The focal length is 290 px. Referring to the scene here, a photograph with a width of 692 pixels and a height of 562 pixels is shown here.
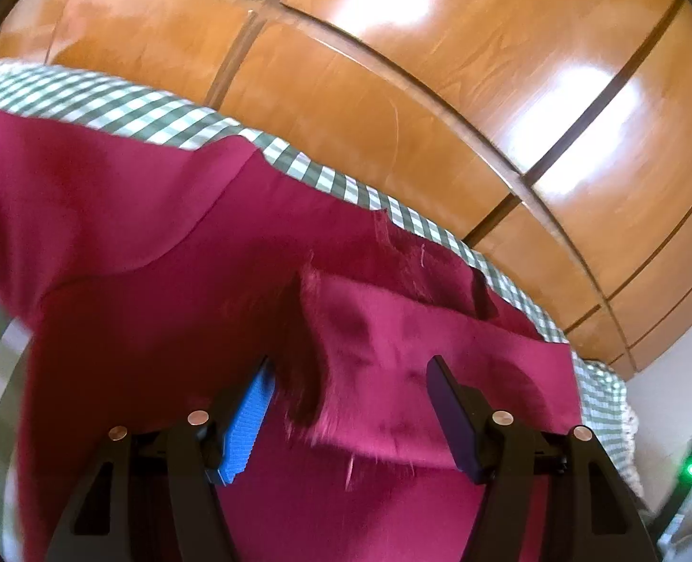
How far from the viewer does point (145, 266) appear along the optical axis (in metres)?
0.111

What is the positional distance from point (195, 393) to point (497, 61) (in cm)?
40.8

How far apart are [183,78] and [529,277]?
584 millimetres

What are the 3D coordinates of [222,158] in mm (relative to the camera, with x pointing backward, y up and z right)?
(-158, 76, -77)

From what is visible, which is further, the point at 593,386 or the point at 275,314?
the point at 593,386

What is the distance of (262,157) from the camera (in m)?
0.185

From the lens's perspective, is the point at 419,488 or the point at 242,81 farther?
the point at 242,81

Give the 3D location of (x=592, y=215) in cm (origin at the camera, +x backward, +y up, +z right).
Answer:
(-33.7, 10.9, 39.8)

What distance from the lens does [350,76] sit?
26.3 cm

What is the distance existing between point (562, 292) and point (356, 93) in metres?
0.485

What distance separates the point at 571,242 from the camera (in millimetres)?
373

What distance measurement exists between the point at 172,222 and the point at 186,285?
0.125ft

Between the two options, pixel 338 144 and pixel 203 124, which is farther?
pixel 338 144

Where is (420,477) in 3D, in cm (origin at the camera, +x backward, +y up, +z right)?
(-11.8, -9.8, 3.7)

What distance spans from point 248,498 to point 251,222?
142 millimetres

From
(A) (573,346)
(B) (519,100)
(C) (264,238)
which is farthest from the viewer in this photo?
(A) (573,346)

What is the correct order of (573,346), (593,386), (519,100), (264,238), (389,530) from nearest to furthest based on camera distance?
(389,530)
(264,238)
(519,100)
(593,386)
(573,346)

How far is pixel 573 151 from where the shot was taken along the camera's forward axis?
285mm

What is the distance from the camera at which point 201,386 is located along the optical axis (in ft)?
0.320

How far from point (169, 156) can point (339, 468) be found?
206 mm

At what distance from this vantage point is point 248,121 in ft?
0.956

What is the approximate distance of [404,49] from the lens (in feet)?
0.789

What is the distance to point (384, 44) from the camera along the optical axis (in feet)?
0.782
